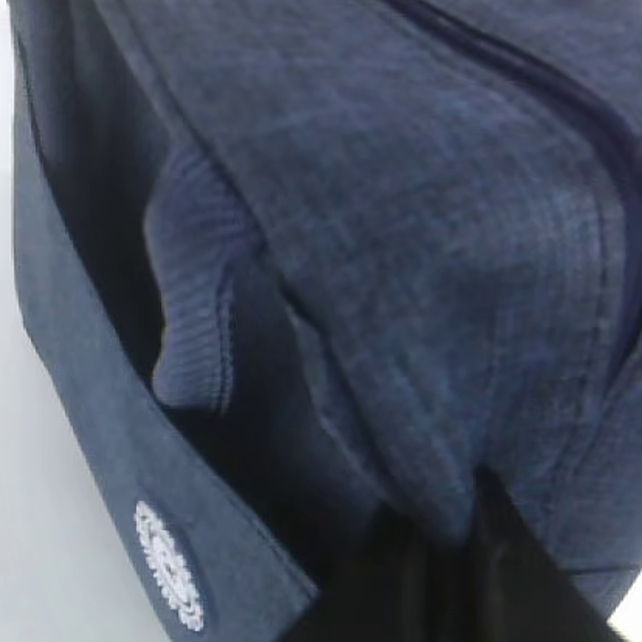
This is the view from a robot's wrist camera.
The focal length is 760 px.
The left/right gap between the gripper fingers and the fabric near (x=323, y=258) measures 1.6 centimetres left.
